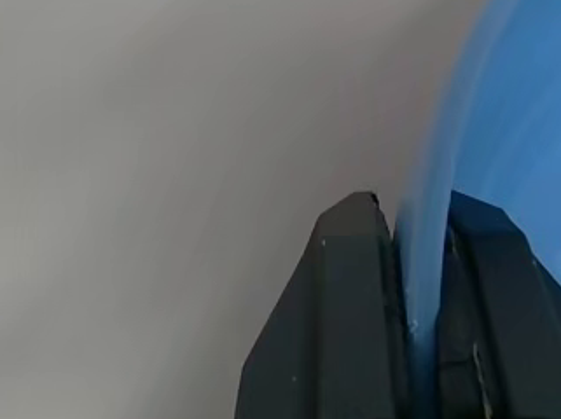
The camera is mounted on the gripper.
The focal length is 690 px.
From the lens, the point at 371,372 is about 6.2 cm away.
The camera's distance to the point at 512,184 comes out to 11.4 cm.
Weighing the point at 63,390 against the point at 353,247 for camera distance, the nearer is the point at 353,247.
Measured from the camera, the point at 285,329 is 6.7 cm away.
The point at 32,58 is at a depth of 14.4 cm.
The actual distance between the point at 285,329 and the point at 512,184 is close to 6.3 cm.
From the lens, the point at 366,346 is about 6.4 cm away.
